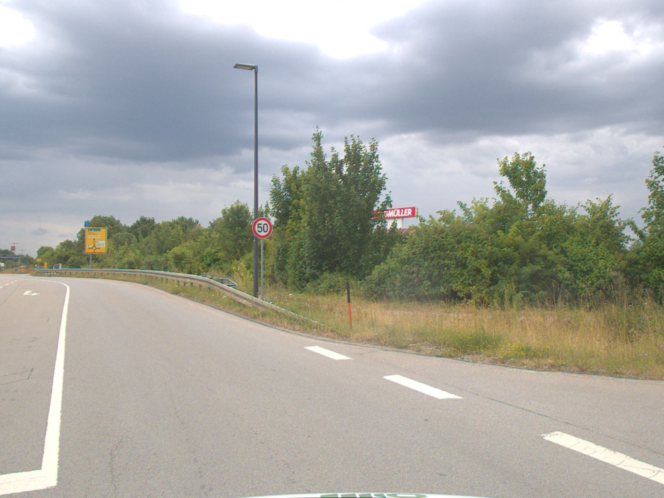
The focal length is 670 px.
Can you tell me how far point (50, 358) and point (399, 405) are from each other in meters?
6.45

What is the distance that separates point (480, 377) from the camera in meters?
8.14

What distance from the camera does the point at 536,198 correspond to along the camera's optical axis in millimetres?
20404

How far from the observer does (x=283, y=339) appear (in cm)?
1218

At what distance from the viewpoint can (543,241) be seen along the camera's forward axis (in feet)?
64.9

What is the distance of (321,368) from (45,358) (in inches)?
185

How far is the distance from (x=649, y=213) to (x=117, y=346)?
15.2 metres

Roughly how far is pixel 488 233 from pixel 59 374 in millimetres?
13437

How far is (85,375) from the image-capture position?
8938mm

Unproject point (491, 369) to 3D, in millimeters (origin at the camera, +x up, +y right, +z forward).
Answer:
(-1476, 2055, 8602)

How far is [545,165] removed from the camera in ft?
67.0

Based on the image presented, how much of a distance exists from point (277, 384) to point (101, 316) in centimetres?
1148

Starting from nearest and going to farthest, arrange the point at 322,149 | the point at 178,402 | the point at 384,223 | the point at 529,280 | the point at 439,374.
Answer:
1. the point at 178,402
2. the point at 439,374
3. the point at 529,280
4. the point at 384,223
5. the point at 322,149

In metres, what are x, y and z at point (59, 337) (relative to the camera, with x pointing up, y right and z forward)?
(-1.66, -5.37, 13.29)

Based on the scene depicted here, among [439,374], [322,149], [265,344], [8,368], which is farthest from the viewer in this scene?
[322,149]

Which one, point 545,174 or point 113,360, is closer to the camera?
point 113,360

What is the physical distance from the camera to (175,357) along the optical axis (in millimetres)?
10372

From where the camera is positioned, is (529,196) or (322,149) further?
(322,149)

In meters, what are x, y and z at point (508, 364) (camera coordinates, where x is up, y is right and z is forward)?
(-1.48, 2.37, 9.00)

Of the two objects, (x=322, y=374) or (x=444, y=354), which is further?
(x=444, y=354)

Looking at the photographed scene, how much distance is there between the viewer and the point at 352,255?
84.8 feet

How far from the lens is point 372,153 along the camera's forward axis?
26.5 m

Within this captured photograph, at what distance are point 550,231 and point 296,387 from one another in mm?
14392
